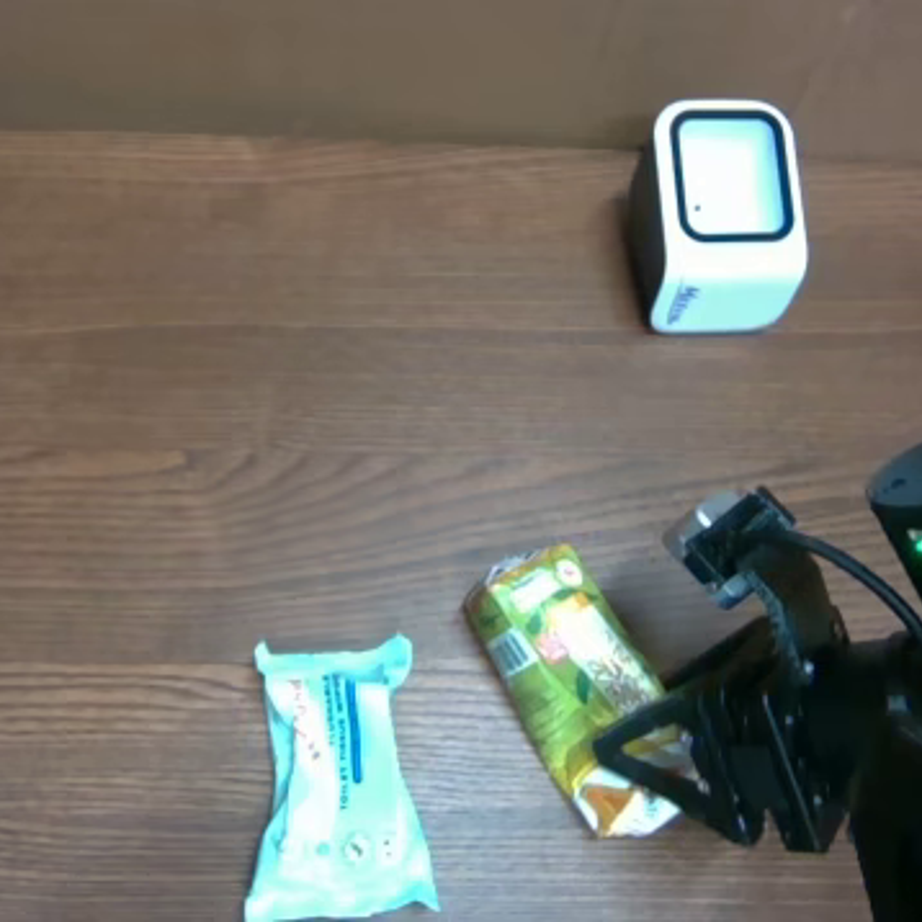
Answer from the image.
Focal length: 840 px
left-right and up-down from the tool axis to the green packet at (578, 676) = right 3 inches, down 8 inches
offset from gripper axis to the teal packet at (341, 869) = left 1 inch, down 10 inches
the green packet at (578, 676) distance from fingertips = 13 inches
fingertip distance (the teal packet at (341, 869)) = 12 inches
